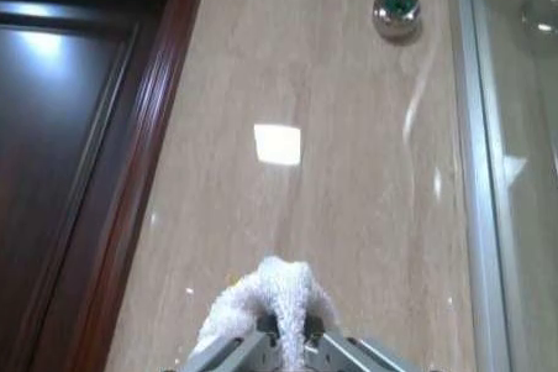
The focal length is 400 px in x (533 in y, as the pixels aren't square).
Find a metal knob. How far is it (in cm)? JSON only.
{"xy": [396, 4], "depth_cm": 76.1}
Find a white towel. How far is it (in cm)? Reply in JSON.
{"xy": [282, 288], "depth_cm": 20.7}
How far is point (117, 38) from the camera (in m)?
0.954
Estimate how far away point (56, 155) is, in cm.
82.8
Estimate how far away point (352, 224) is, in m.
0.615
